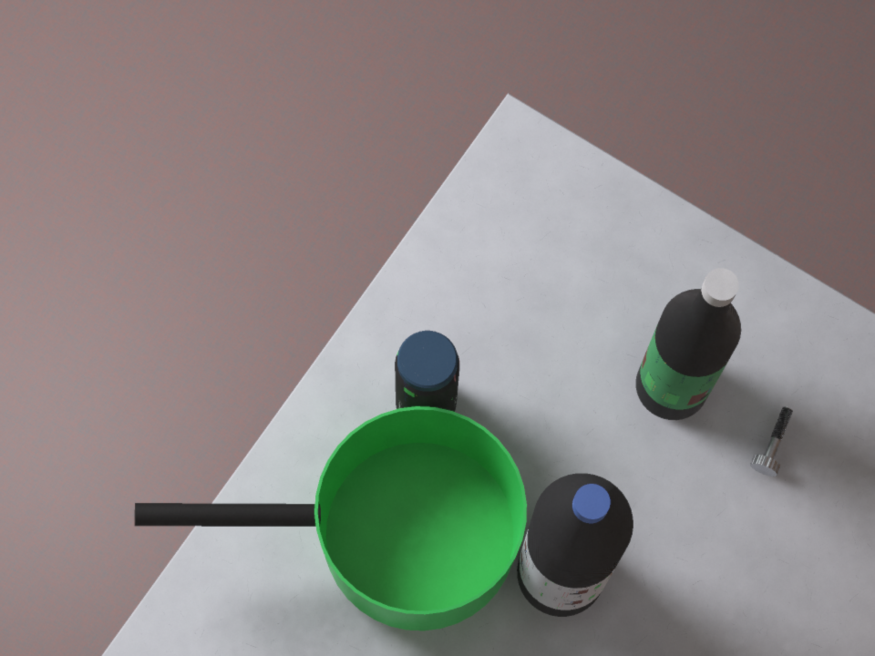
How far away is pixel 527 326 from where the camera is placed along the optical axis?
1827mm

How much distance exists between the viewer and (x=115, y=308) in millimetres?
2614

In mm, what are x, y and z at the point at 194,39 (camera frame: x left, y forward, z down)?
(384, 2761, -456)

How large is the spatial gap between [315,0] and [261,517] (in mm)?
1352

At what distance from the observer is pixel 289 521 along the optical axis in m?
1.64

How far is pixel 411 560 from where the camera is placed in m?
1.74

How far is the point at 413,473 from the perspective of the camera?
1.77 m

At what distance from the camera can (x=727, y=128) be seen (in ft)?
8.95

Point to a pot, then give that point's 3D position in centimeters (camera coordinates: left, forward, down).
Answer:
(400, 517), at (3.7, 175.5, 19.0)

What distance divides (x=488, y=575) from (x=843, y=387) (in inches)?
16.52

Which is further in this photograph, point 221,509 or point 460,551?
point 460,551

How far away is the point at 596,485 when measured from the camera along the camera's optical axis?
145.4 cm

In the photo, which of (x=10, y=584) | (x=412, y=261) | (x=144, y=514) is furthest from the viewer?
(x=10, y=584)

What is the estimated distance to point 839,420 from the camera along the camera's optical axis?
179.9 cm

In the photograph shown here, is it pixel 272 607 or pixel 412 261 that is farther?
pixel 412 261

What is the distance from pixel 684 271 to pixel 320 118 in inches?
39.87

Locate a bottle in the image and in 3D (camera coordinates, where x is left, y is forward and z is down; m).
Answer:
(690,348), at (-0.233, 1.607, 0.019)

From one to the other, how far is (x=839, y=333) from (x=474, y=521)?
0.43 metres

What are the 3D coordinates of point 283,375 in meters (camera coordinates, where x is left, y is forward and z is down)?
(0.228, 2.584, 0.071)
